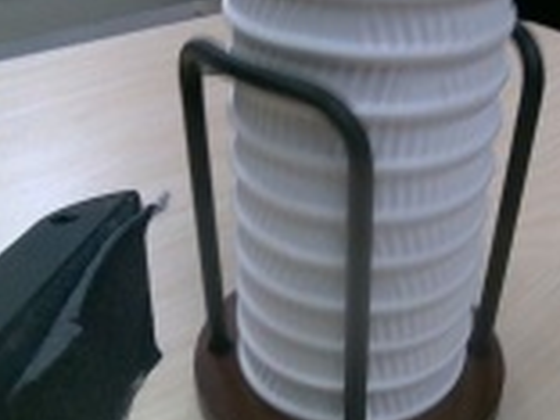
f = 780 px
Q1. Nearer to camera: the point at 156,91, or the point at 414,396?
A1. The point at 414,396.

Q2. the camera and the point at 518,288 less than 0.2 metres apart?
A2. Nope.

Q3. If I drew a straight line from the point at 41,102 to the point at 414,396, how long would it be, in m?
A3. About 0.321 metres.

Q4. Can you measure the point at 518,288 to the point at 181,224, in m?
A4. About 0.153 metres.

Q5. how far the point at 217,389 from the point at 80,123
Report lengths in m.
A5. About 0.239 metres.

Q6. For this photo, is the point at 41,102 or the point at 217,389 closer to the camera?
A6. The point at 217,389.

